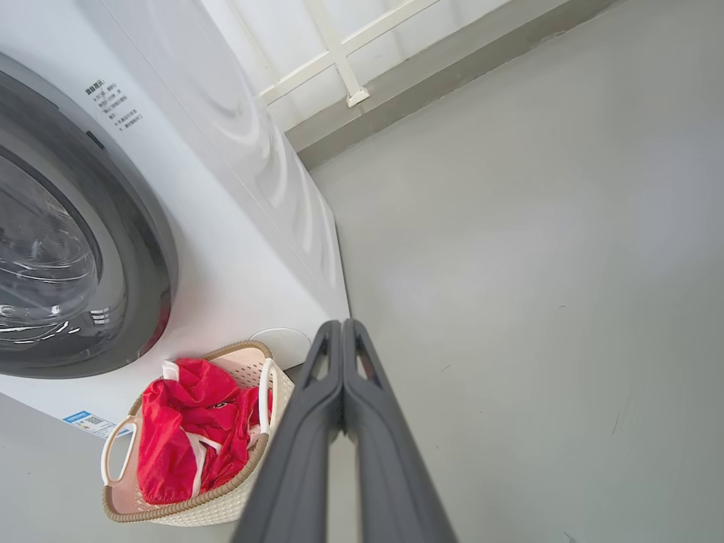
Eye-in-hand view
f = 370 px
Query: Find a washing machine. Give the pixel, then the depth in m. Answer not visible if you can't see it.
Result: (240, 189), 0.452 metres
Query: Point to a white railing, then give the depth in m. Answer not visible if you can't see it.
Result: (337, 53), 1.088 metres
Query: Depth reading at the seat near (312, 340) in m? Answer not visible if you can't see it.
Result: not visible
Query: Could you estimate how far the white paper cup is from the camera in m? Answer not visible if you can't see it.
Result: not visible
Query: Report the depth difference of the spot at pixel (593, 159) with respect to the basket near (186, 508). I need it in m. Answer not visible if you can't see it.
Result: around 0.281 metres
